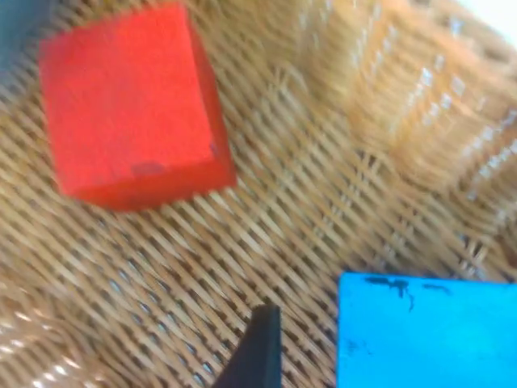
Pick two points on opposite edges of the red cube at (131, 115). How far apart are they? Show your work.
Actual size: about 6.8 cm
Edge pixels: (110, 17), (152, 206)
Apparent size = sqrt((152 - 110)^2 + (206 - 17)^2) = 194 px
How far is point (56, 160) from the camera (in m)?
0.150
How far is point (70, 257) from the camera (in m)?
0.198
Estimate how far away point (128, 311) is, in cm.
19.4
